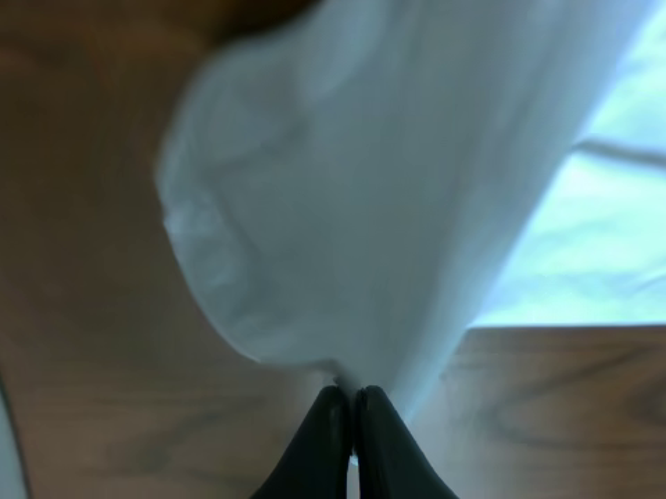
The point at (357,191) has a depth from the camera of twenty-one centimetres.
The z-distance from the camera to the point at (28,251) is twenty-two centimetres.
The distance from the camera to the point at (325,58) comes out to nineteen centimetres.
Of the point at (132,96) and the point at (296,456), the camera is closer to the point at (296,456).
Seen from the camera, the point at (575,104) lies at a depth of nineteen centimetres.
